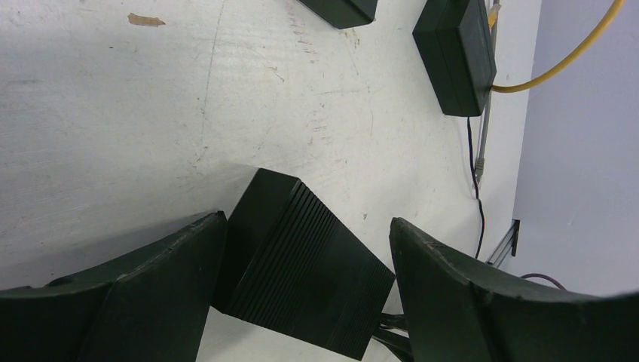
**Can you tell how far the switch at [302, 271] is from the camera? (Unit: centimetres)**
The depth is 16.0 cm.

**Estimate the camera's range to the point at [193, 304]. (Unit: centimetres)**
Depth: 11.4 cm.

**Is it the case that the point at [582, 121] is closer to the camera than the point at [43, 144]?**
no

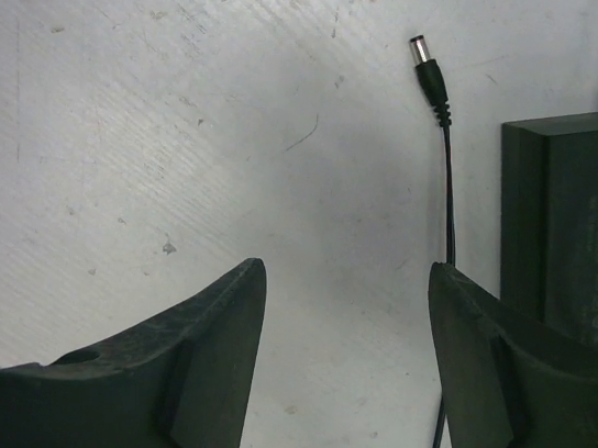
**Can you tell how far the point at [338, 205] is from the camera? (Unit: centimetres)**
The depth is 19.2 cm.

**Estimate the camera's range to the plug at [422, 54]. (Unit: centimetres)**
Depth: 17.1 cm.

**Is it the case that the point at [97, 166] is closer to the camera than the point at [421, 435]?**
yes

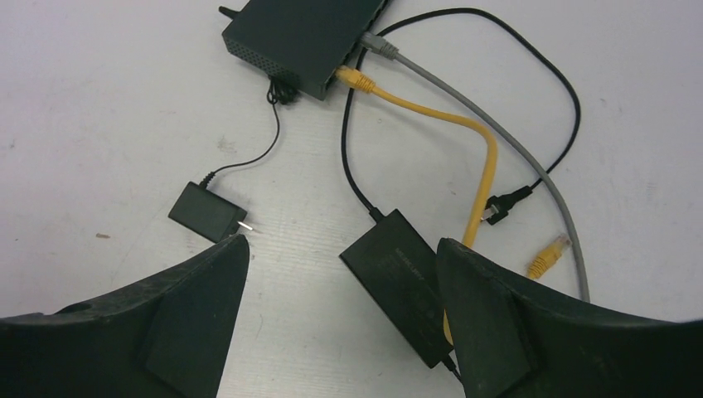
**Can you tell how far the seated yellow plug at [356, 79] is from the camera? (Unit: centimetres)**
The depth is 30.5 cm.

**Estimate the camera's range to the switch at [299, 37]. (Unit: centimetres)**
Depth: 30.5 cm.

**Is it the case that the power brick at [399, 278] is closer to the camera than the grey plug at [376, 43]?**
yes

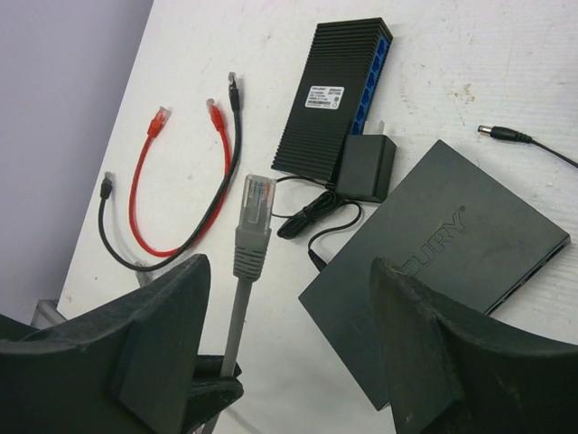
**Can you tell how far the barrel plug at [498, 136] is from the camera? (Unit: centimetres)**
The depth is 26.2 cm.

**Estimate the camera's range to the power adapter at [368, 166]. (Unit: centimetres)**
Depth: 29.6 cm.

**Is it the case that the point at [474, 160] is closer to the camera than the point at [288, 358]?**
yes

